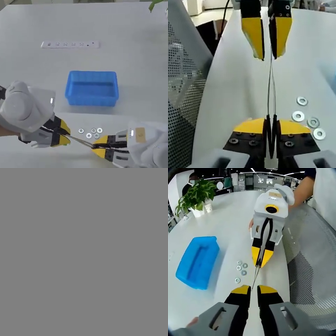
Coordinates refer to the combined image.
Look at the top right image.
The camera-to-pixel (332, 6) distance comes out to 64.8 in.
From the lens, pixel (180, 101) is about 6.9 in away.
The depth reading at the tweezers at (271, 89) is 7.5 in.
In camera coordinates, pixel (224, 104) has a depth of 6.8 in.
